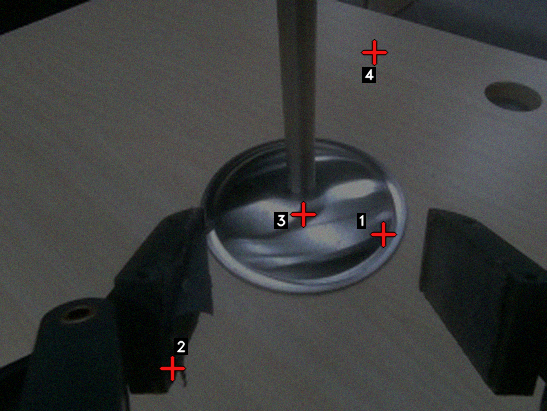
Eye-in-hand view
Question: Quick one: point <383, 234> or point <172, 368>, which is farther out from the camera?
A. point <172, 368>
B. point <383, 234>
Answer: B

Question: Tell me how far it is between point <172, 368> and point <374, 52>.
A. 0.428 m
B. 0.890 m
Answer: A

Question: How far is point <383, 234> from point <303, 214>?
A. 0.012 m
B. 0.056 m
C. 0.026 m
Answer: B

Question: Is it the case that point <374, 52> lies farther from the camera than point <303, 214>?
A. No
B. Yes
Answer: B

